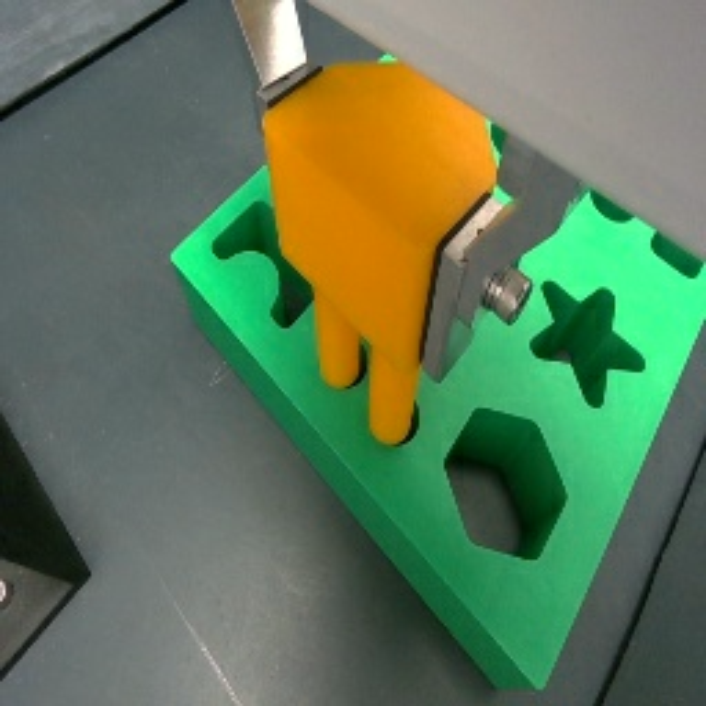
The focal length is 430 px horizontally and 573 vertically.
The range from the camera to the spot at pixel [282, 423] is 240 mm.
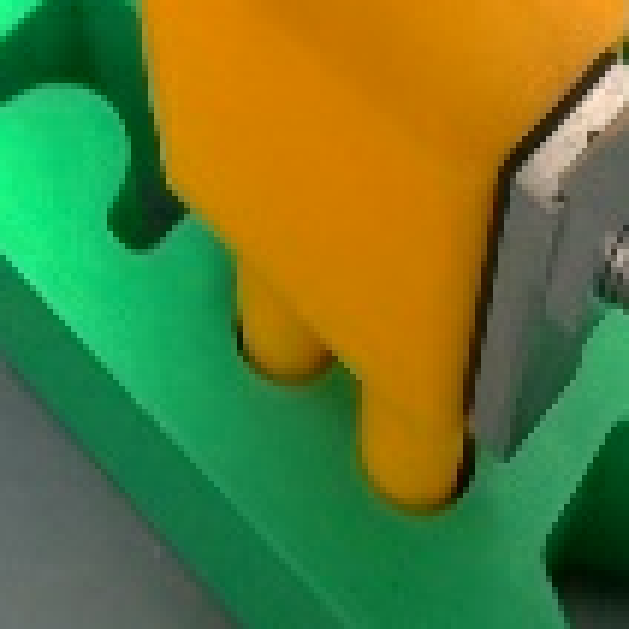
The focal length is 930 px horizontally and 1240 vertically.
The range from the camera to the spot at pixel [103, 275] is 185 mm.
